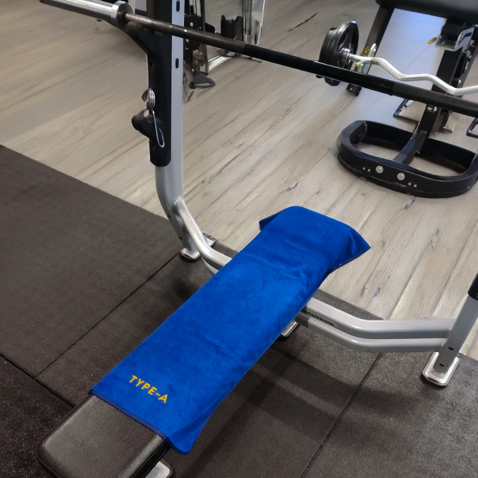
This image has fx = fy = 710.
how far apart the type-a logo near <148, 388> and the gym towel near <228, 325>
About 0.34 metres
What's the additional depth of the bench rubber foot near <437, 375> compared with the type-a logo near <148, 388>?
About 0.54 metres
Say whether the gym towel near <228, 325> is located less than 3 metres from the camera that shot this.
Yes
Distance of the point at <343, 399> from the lens?
About 2.63 metres
If you stretched a string from the bench rubber foot near <437, 375> straight to the point at <131, 243>, how long would it be?
About 1.47 metres
Give me the range from the camera to the point at <319, 307>.
About 2.58 metres
How far from the camera would you say the point at <131, 243> is?
About 3.28 metres
From where this photo was taken, how far away is the point at <396, 195>?
About 3.56 metres
